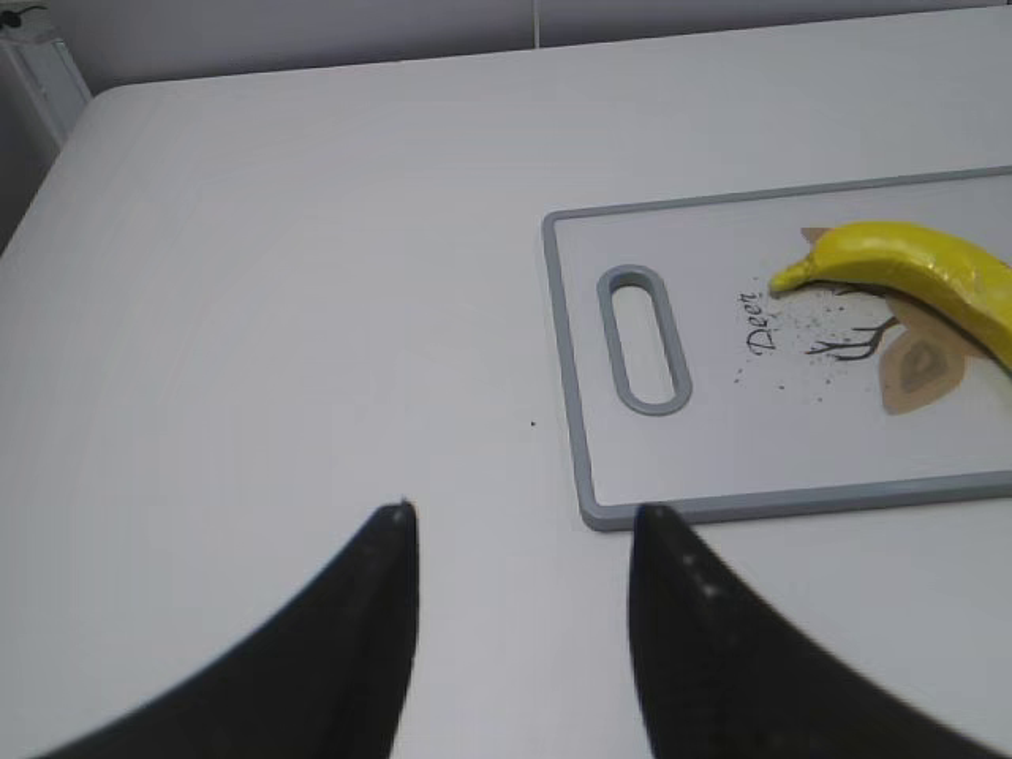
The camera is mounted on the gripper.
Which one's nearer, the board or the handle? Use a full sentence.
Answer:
Of the board and the handle, the camera is closer to the board.
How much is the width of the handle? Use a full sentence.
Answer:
The real width of the handle is roughly 4.0 centimetres.
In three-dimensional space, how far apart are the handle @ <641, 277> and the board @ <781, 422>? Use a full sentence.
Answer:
The distance from the handle @ <641, 277> to the board @ <781, 422> is 12.6 centimetres.
